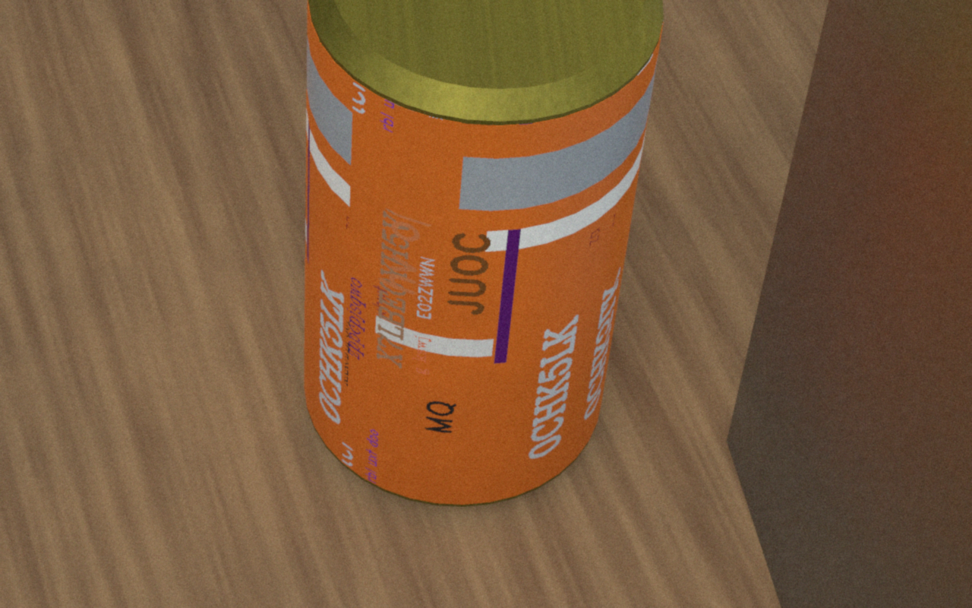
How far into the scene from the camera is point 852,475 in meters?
0.429

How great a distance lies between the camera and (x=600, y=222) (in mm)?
440

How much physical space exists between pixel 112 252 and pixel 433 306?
12.3 centimetres

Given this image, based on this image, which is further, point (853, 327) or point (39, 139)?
point (39, 139)

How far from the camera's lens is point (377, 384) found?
1.533 ft

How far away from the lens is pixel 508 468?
484mm

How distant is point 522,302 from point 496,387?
25 millimetres

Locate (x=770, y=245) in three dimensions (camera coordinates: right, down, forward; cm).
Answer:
(6.8, -1.4, 55.3)

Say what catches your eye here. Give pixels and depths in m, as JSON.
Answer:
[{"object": "can", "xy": [468, 232], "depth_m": 0.427}]

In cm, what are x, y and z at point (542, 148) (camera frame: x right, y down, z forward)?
(1.0, -2.8, 41.3)

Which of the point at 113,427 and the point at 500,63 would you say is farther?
the point at 113,427

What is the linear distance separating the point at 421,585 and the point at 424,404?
0.042m

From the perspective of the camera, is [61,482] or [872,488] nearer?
[872,488]

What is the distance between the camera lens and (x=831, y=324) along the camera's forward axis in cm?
43.1

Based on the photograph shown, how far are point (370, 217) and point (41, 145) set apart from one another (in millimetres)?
155

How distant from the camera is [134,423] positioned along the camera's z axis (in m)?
0.505

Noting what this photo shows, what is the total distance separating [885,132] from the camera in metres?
0.393

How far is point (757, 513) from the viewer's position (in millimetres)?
493
